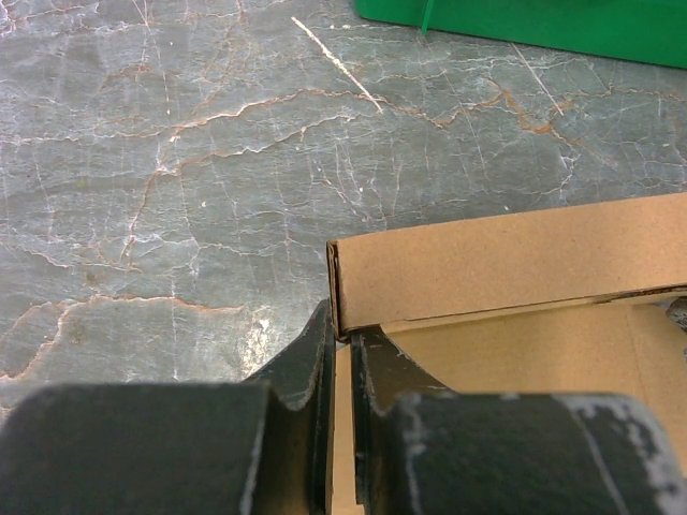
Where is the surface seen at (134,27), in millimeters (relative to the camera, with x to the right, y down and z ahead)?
(-110, -119, 213)

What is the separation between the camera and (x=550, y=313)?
187 millimetres

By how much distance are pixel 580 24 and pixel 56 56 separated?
25.3cm

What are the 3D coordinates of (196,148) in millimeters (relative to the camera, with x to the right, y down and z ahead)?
(-74, -53, 202)

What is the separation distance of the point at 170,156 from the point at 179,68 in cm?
4.7

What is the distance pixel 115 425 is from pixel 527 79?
0.758ft

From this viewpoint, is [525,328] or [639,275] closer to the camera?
[639,275]

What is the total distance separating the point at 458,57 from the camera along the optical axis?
0.211 metres

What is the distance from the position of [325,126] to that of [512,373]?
0.470ft

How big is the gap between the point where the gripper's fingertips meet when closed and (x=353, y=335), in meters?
0.040

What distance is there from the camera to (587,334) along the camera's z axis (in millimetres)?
185

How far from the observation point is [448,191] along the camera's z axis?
0.654 feet

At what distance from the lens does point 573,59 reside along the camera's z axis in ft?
0.693

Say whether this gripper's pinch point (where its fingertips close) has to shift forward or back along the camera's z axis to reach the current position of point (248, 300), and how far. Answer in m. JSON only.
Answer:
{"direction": "forward", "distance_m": 0.041}

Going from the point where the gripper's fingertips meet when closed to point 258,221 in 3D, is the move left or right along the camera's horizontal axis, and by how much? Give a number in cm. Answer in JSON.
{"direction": "left", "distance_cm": 4.1}

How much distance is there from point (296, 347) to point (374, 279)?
2.6cm

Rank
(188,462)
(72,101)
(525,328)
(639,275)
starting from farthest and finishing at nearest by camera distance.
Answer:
(72,101) → (525,328) → (639,275) → (188,462)

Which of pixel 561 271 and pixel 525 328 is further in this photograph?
pixel 525 328

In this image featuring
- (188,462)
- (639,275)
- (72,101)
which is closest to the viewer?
(188,462)

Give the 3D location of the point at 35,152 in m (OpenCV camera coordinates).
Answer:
(-0.152, -0.051, 0.202)

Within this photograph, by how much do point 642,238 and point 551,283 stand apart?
2.8 centimetres

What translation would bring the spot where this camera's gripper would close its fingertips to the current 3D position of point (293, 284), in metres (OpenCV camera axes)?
(-0.023, -0.007, 0.042)

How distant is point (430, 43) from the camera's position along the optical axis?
212 millimetres

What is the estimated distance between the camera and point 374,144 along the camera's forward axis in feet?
0.666

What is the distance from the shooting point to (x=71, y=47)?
211 mm

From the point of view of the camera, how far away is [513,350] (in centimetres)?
18.4

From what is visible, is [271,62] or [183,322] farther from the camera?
[271,62]
